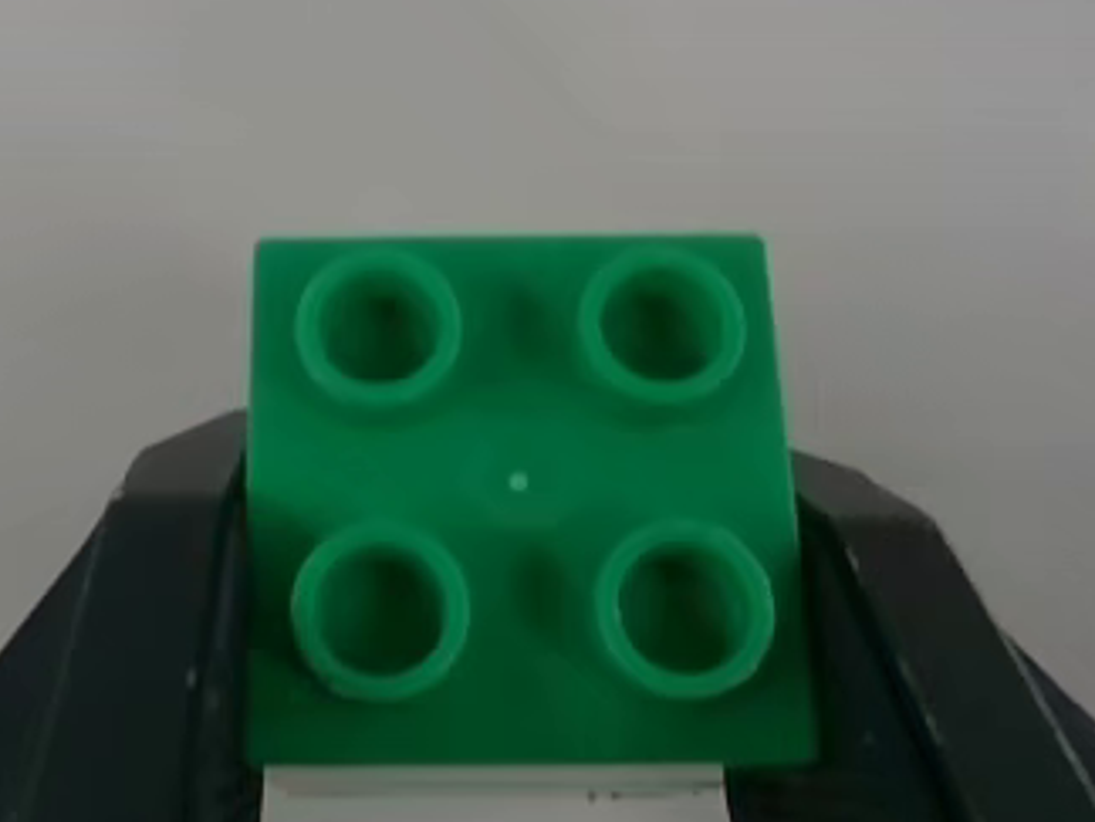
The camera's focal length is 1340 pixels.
Input: The green cube at (522, 505) — how wide is it in reality?
[A] 3.1 cm [B] 5.1 cm
Output: [A]
Input: What distance is the green cube at (522, 505) from the camera at?
[A] 16.2 cm [B] 7.8 cm
Output: [B]
